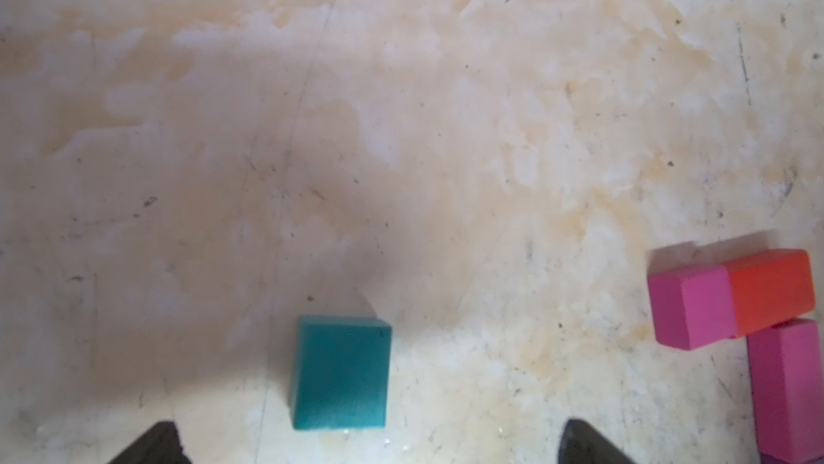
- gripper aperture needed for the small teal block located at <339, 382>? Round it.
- 0.03 m
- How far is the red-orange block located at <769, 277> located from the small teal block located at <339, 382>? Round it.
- 0.21 m
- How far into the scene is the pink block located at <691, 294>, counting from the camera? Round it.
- 0.17 m
